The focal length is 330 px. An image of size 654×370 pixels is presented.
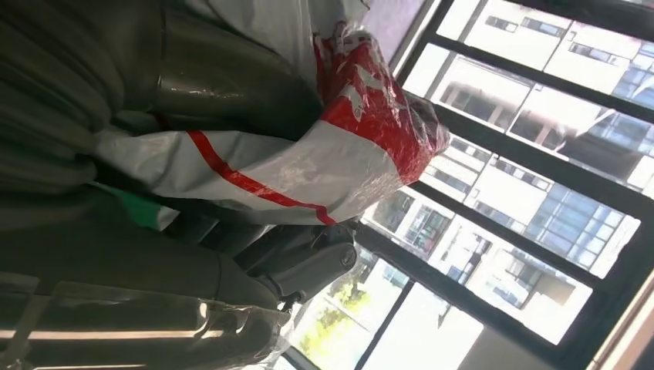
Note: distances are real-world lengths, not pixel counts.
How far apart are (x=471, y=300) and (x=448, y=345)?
0.27 m

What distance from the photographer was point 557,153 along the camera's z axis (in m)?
1.71

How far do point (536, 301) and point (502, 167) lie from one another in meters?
0.70

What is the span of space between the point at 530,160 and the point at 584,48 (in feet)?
2.13

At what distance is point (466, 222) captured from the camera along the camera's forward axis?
1.81m

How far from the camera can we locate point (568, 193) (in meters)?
1.66

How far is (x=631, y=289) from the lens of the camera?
1481mm

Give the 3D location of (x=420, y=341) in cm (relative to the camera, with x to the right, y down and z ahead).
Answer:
(51.7, 82.7, 180.2)

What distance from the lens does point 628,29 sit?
5.436ft

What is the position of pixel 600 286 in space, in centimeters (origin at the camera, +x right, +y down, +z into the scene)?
(129.8, 45.8, 155.3)

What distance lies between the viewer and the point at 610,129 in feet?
5.37

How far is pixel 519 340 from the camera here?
1624 mm

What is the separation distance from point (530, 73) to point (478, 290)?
1218 millimetres

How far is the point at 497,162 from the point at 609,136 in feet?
1.70

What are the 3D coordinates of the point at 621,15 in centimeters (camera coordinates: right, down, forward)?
(147.6, -87.1, 164.4)

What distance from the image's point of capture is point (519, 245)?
1704 millimetres

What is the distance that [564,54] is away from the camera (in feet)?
5.78

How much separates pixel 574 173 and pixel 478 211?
1.609 feet
